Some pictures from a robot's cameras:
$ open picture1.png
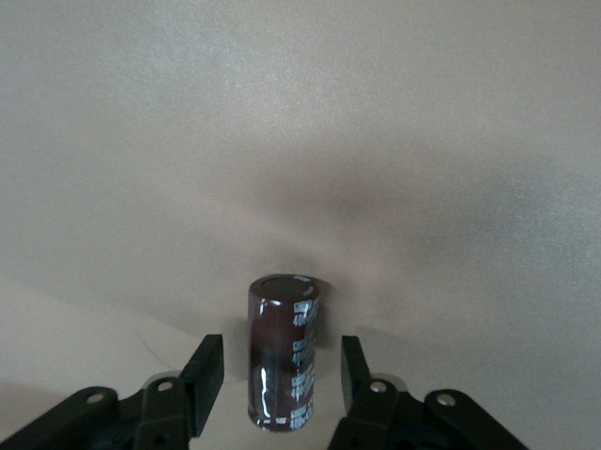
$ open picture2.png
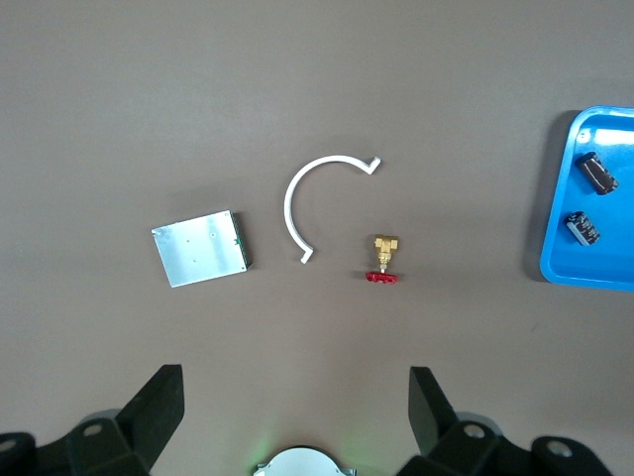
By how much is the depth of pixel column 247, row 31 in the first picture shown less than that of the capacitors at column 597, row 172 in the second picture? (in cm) 41.3 centimeters
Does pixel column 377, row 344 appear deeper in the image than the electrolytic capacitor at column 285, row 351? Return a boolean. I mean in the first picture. True
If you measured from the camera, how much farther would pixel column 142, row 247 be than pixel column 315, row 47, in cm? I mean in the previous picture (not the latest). 2.9 centimeters
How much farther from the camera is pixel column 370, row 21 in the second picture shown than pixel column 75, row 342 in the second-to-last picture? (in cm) 36.2 centimeters
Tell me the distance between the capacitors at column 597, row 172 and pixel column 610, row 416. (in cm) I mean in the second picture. 43.5 centimeters
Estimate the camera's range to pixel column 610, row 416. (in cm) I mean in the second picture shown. 66.9 centimeters
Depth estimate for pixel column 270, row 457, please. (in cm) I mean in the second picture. 72.4 centimeters
